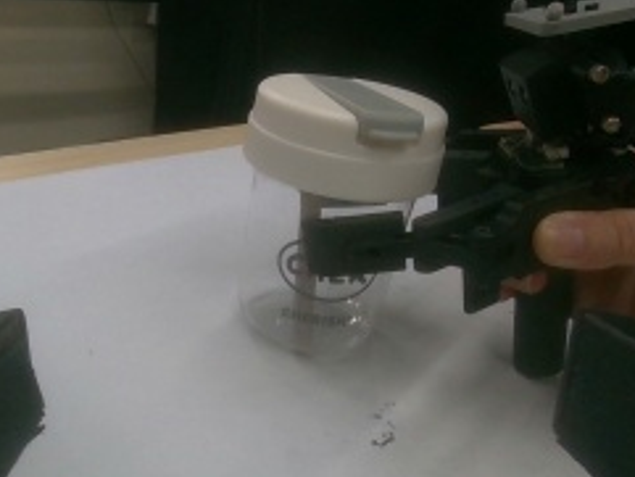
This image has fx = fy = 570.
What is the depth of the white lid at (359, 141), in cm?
22.6
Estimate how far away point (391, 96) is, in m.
0.24
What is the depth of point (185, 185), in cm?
43.5
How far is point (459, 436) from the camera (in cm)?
24.0
